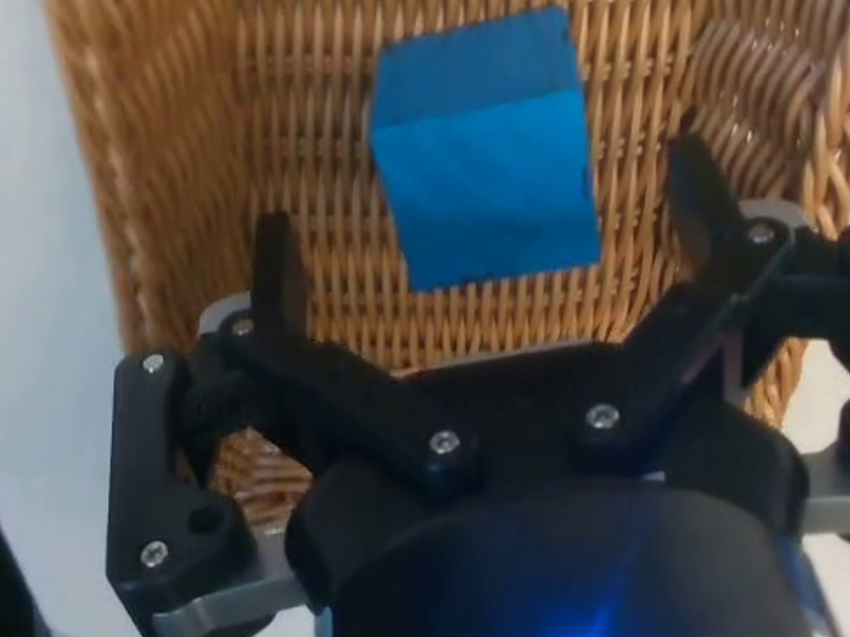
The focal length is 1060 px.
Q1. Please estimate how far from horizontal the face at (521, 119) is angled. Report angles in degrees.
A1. ~6 degrees

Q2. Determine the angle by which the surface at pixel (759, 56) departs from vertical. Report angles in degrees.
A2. ~21 degrees

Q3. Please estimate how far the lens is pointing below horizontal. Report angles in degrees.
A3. ~50 degrees

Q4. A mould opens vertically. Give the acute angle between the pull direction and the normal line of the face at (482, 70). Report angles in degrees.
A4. ~87 degrees

